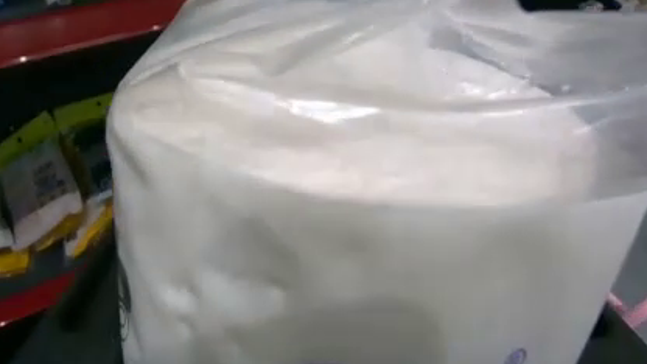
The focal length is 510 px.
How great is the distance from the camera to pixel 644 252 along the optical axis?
1.70m

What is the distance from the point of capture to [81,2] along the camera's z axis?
1.631 ft

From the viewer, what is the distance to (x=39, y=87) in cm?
84.1

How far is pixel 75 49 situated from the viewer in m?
0.50

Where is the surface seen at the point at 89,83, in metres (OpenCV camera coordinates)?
(-0.427, -0.179, 0.884)

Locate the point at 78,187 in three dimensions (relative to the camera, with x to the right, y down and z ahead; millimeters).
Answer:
(-389, 9, 763)

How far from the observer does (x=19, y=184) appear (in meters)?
0.78

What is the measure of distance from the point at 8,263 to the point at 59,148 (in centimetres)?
20.5

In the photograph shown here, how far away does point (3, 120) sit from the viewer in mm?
832

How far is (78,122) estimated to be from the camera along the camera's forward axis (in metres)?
0.84

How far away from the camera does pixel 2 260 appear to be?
0.73 m

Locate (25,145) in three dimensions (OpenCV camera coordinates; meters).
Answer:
(-0.516, -0.063, 0.826)

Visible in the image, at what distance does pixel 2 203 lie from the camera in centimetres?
78.0
